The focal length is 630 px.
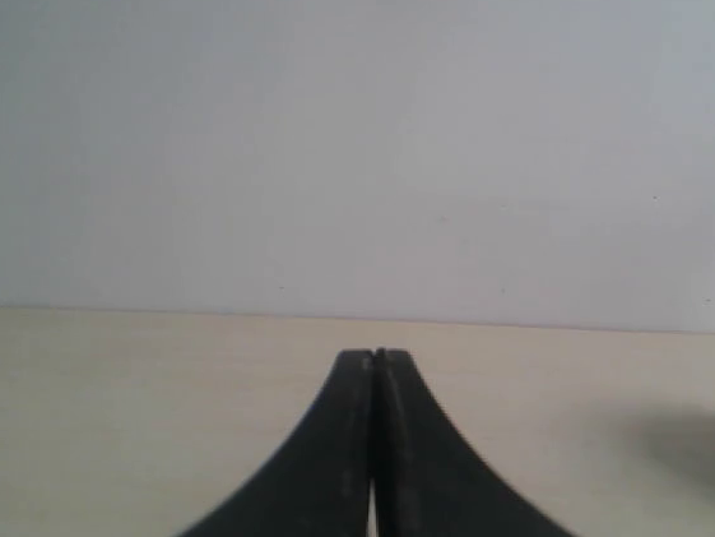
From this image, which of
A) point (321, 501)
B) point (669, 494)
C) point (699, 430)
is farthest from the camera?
point (699, 430)

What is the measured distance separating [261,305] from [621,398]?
0.38 m

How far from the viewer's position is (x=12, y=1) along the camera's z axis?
0.56m

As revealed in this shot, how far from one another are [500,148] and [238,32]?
0.28 m

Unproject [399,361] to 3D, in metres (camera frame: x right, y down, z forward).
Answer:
(0.007, 0.016, 0.112)

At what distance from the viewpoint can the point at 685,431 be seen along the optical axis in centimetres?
54.8

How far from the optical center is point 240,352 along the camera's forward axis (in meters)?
0.62

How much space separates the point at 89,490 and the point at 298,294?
11.95 inches

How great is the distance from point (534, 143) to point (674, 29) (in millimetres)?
170

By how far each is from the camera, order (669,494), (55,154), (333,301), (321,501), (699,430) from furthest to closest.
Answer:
1. (333,301)
2. (55,154)
3. (699,430)
4. (669,494)
5. (321,501)

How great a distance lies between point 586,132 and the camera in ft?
2.09

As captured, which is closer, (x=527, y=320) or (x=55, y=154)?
(x=55, y=154)

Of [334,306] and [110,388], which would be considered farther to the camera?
[334,306]

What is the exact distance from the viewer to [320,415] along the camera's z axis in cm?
9.2

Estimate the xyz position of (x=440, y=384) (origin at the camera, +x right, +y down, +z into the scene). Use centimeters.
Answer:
(7.8, 10.8, 59.4)

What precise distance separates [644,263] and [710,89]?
19.5 centimetres

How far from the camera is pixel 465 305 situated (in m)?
0.71

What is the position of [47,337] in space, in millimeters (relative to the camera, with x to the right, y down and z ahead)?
(-300, 66, 629)

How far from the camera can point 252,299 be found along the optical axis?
27.29 inches

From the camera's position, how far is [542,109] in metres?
0.63

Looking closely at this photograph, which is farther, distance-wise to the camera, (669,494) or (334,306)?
(334,306)

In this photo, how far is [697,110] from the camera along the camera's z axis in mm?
634

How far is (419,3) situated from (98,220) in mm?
384
